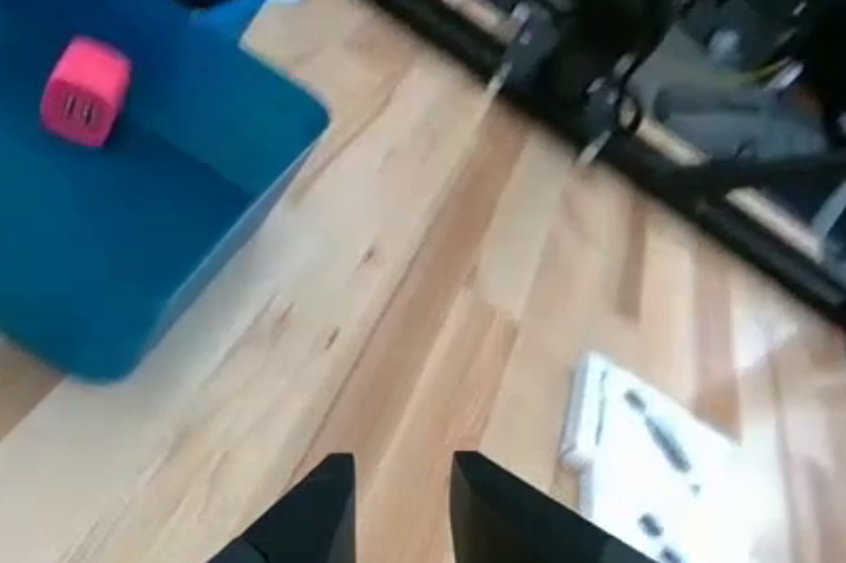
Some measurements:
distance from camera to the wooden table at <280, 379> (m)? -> 0.321 m.
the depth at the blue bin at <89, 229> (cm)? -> 32.3 cm.
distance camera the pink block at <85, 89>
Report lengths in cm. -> 32.8 cm.
